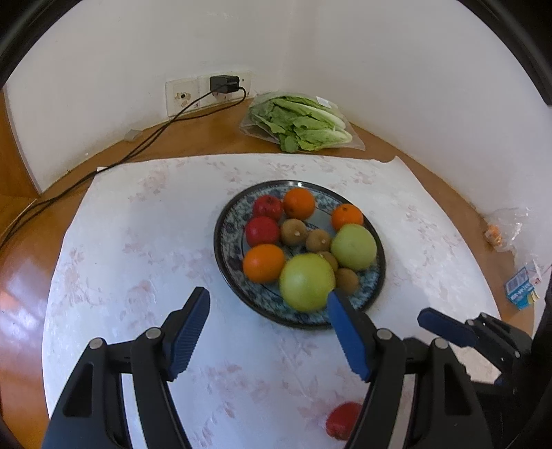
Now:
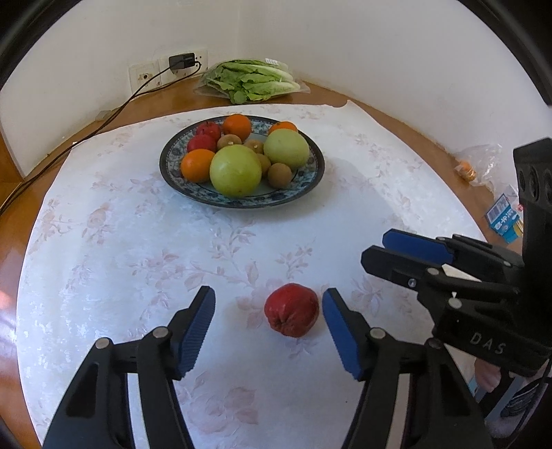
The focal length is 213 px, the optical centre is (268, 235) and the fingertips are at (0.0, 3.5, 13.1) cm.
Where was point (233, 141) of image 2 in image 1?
[299, 232]
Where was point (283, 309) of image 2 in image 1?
[343, 426]
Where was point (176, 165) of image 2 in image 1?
[232, 249]
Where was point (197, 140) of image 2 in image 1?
[261, 226]
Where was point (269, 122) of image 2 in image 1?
[329, 195]
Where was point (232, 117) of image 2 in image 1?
[294, 189]
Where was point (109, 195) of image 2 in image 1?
[148, 269]
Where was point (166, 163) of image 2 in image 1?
[221, 247]
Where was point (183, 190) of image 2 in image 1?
[245, 295]
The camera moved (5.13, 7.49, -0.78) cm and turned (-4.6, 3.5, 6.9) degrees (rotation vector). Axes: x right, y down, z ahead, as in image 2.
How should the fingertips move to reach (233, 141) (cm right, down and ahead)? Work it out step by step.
In image 1: (299, 232)
Lens distortion: too large to triangulate
Depth by eye ≈ 20.3 cm
Right of the camera ≈ -3.6 cm
Down from the camera ≈ -9.8 cm
From the fingertips = (right, down, depth) - fingertips = (-3.6, -9.8, 20.3) - (0.0, 3.5, 13.1) = (-3.6, -13.3, 7.2) cm
Between the fingers? no
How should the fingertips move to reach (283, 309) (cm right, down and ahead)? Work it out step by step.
In image 1: (343, 426)
Lens distortion: too large to triangulate
Depth by eye ≈ 11.2 cm
Right of the camera = (x - centre x) × depth / focal length = (283 - 268) × 11.2 / 213 = 0.8 cm
Down from the camera = (y - centre y) × depth / focal length = (309 - 235) × 11.2 / 213 = 3.9 cm
From the fingertips = (right, down, depth) - fingertips = (0.8, 3.9, 11.2) - (0.0, 3.5, 13.1) = (0.8, 0.4, -1.9) cm
Between the fingers? yes
